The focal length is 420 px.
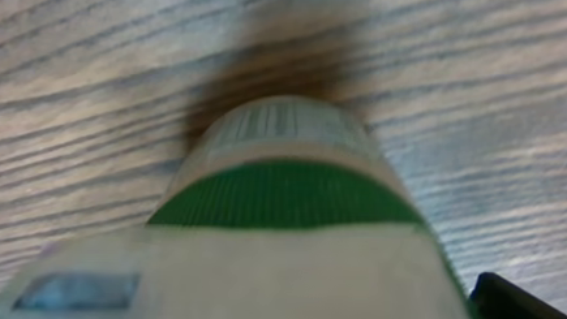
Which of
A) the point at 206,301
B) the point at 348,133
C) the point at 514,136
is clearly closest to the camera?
the point at 206,301

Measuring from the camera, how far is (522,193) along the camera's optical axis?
0.146m

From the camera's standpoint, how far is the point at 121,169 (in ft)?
0.472

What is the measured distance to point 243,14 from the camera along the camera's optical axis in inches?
4.95

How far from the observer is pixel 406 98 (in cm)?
13.4

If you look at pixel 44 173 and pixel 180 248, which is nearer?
pixel 180 248

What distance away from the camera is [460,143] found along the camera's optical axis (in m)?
0.140

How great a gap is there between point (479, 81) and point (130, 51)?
0.109 m

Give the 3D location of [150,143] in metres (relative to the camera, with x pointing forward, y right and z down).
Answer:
(0.140, -0.044, -0.005)

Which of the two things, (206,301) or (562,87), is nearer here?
(206,301)

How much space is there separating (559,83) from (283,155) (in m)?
0.100

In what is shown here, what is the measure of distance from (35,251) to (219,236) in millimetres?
116

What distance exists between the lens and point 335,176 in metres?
0.086

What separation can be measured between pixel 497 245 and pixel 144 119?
131mm

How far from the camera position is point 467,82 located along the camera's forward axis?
132 mm

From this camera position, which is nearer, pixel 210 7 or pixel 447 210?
pixel 210 7

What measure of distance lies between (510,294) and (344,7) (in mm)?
87

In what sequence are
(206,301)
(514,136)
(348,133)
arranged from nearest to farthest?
(206,301), (348,133), (514,136)

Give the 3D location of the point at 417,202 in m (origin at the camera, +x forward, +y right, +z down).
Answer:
(0.147, 0.047, 0.015)

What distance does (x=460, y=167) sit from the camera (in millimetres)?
143

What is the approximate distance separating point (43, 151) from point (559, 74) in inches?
6.68

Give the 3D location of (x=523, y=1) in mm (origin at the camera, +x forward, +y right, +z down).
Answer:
(124, 72, -47)

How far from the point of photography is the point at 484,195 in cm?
14.6
